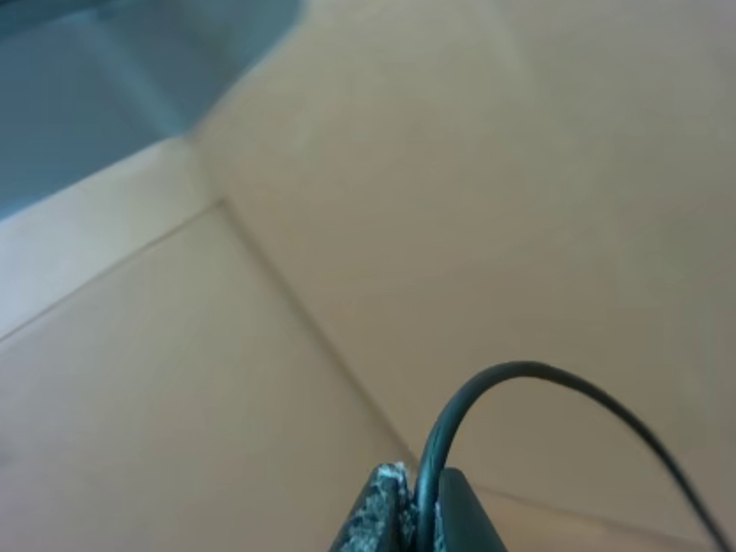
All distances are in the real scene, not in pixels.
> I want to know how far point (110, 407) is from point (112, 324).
It's about 13.2 cm.
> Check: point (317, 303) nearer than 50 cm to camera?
nope
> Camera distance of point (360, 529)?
Its depth is about 7.0 cm.
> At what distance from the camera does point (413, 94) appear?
Roughly 53.8 cm.
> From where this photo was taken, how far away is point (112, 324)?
I'd say 97.6 cm.
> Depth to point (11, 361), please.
Around 90.9 cm.
